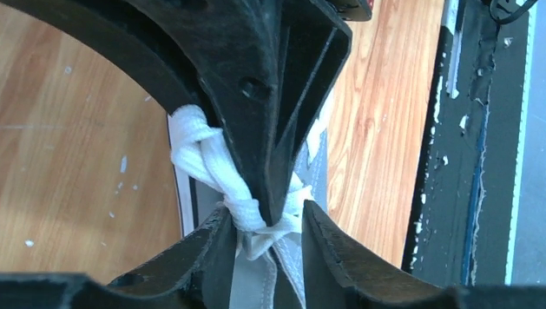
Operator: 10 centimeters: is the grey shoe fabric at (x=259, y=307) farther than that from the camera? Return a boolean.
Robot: True
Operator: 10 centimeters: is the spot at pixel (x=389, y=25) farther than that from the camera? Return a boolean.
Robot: True
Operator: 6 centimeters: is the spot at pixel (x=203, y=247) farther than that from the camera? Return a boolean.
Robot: True
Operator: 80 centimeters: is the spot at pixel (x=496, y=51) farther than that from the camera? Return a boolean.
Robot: False
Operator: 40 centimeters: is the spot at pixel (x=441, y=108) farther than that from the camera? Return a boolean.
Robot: False
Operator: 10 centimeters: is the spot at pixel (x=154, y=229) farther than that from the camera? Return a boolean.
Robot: True
